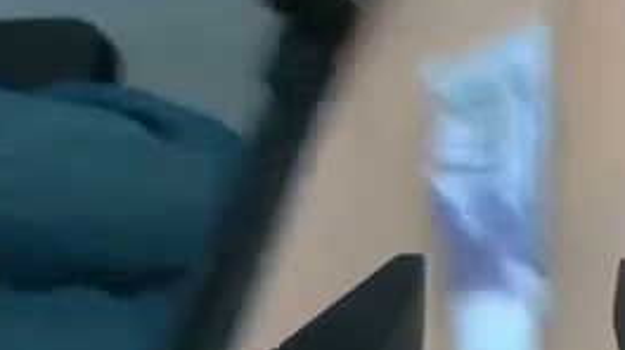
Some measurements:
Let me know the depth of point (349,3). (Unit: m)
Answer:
0.21 metres
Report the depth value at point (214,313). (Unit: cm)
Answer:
19 centimetres
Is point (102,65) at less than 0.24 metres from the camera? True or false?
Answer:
false
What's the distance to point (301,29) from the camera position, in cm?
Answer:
22 centimetres
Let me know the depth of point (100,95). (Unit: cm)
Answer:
49 centimetres
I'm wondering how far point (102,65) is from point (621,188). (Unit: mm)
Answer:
416 millimetres
